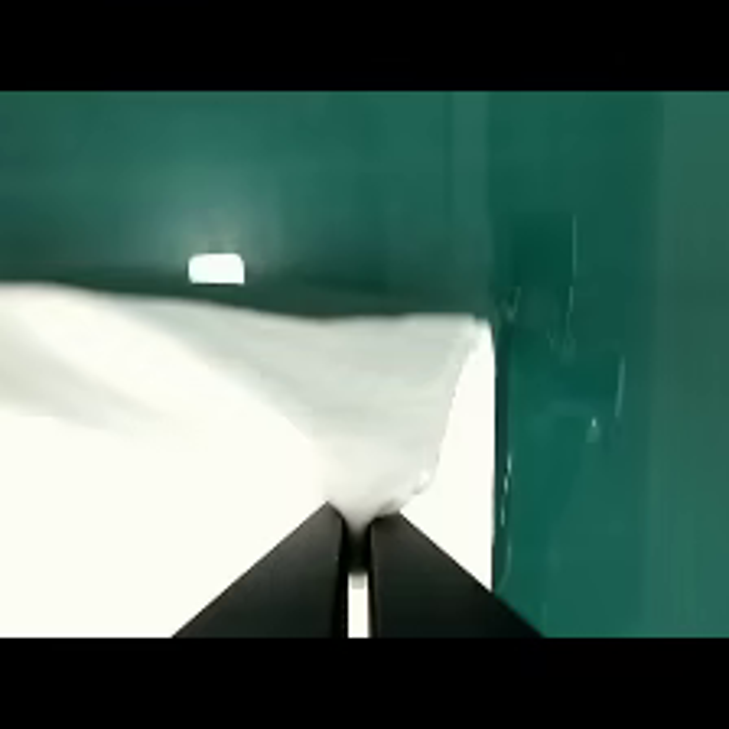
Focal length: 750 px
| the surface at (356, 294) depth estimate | 10.4 inches |
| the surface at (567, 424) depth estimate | 10.5 inches |
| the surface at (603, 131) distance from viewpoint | 9.6 inches |
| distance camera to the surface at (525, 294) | 10.2 inches |
